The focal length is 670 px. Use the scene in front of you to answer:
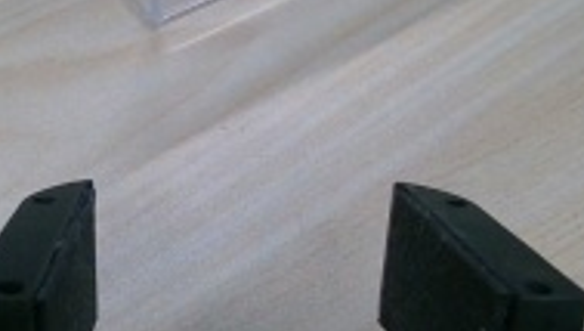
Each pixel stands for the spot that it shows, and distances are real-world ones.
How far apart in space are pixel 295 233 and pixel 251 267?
0.012m

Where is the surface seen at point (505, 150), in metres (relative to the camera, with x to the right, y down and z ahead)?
(0.046, -0.003, 0.156)

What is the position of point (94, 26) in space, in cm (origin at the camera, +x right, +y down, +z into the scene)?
(-4.7, -3.3, 15.8)

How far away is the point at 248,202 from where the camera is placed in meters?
0.138

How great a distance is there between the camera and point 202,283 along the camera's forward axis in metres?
0.127

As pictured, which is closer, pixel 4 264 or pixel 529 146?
pixel 4 264

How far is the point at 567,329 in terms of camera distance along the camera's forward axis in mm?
73

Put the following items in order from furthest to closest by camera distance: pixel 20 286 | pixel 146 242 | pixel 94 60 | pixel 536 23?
pixel 536 23, pixel 94 60, pixel 146 242, pixel 20 286

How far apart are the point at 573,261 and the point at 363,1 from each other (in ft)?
0.257

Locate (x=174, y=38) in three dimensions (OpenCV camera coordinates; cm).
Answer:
(-2.8, -3.0, 16.0)

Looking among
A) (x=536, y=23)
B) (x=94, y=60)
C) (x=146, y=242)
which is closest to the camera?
(x=146, y=242)

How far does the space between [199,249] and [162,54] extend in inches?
2.00

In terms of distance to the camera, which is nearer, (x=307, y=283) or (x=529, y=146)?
(x=307, y=283)

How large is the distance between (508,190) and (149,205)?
0.249 feet

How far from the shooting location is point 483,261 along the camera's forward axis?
0.079 meters

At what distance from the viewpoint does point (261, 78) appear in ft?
0.513

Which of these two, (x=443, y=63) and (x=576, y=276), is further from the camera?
(x=443, y=63)

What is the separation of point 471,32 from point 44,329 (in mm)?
135

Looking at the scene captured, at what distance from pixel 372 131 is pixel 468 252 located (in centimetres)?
7.4

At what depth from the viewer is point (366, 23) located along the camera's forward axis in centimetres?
17.1

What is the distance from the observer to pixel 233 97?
0.500ft

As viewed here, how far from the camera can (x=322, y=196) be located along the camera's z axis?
0.464ft

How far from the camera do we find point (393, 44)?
16.8cm
